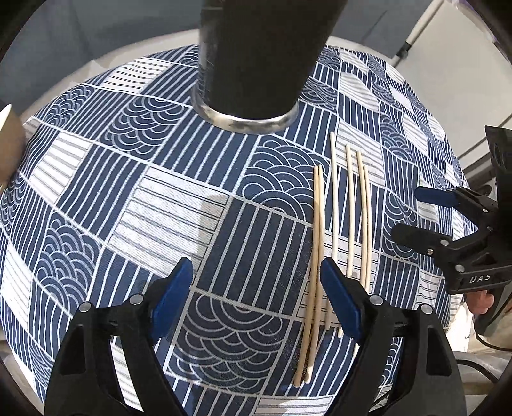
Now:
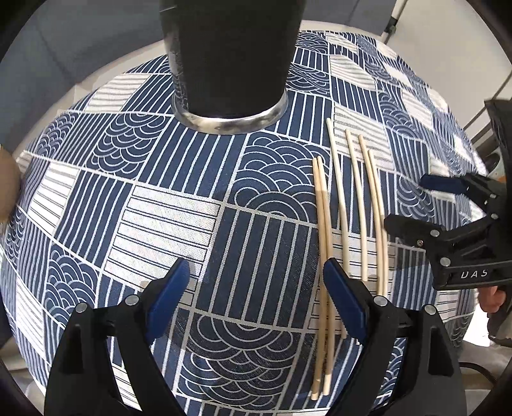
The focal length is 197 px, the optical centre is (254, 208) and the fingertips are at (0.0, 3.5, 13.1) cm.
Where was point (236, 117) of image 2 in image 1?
[250, 118]
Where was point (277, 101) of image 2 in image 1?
[290, 109]
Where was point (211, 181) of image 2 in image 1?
[222, 173]
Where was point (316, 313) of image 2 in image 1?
[305, 302]
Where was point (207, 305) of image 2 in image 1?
[208, 285]
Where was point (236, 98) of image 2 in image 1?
[255, 101]
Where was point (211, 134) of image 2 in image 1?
[226, 130]
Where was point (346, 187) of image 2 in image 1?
[341, 195]
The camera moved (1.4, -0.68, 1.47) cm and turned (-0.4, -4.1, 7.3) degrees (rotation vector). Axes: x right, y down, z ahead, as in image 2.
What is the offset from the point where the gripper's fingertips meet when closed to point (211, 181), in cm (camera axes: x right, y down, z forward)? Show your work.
Match in image 1: (222, 173)
Lens distortion: small
Without the rotation = (222, 173) rotated by (0.4, 4.1, -7.3) degrees = (232, 175)
Shift in x = 232 − 211 = 21 px
Pixels from centre = 232 − 254 = -22 px
Depth = (focal length × move right − pixels from centre × move ahead) / shift = (197 × 1.4 − (-22) × 1.47) / 21 = (275.8 − (-32.34)) / 21 = 308.14 / 21 = 14.7 cm
Right of the camera ≈ -3.4 cm
Down from the camera ≈ -2.1 cm
Offset = (right, down, depth) − fingertips = (-3.4, -2.1, 14.7) − (0.0, 3.5, 13.1) = (-3.4, -5.6, 1.6) cm
If I closed now, would that point be between the fingertips? no
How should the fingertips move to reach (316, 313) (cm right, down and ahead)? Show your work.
Match in image 1: (305, 302)
Lens distortion: too large to triangulate
Depth by eye ≈ 11.5 cm
Right of the camera ≈ 4.2 cm
Down from the camera ≈ 7.0 cm
Offset = (right, down, depth) − fingertips = (4.2, 7.0, 11.5) − (0.0, 3.5, 13.1) = (4.2, 3.5, -1.6) cm
If I closed now, would that point be between the fingertips? no
